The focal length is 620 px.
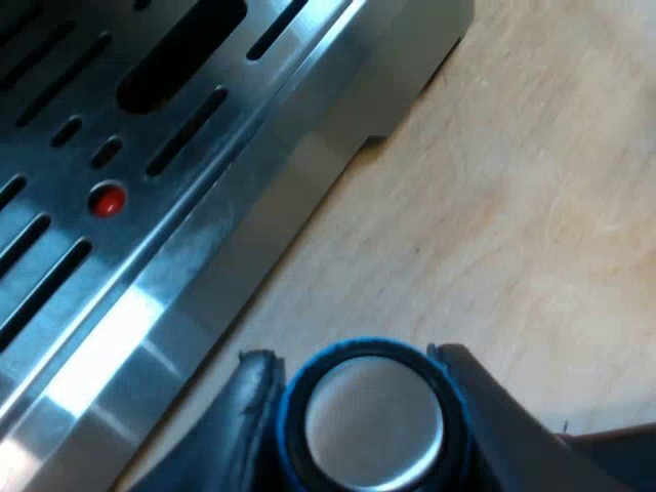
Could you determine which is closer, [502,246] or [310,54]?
[310,54]

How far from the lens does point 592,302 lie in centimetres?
21.0

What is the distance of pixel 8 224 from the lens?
169mm

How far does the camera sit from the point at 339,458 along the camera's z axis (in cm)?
7.9

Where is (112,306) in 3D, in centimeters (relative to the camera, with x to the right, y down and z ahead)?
(-5.7, 1.2, 15.8)

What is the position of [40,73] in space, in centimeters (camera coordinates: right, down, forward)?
(-9.1, -5.8, 19.3)

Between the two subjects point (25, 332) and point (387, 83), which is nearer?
point (25, 332)

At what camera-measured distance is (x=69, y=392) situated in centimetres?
15.1

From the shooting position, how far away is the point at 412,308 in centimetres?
21.2

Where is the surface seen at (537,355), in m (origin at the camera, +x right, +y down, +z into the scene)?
(0.065, 0.030, 0.203)

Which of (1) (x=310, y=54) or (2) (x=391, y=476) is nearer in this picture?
(2) (x=391, y=476)

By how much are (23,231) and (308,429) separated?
0.122 meters

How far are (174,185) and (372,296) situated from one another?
0.079 metres

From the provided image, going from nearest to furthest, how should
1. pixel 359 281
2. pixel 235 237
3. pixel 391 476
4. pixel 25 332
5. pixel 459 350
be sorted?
pixel 391 476
pixel 459 350
pixel 25 332
pixel 235 237
pixel 359 281

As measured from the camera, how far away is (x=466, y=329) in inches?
8.18

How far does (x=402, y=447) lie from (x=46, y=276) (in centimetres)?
11.9

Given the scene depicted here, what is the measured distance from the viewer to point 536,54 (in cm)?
25.8

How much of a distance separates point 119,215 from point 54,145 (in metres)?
0.033

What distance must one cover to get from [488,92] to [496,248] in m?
0.070

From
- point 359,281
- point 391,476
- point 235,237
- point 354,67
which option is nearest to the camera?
point 391,476

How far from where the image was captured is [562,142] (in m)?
0.238

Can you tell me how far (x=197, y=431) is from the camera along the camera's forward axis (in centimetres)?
8.8

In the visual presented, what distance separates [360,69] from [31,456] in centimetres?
14.2
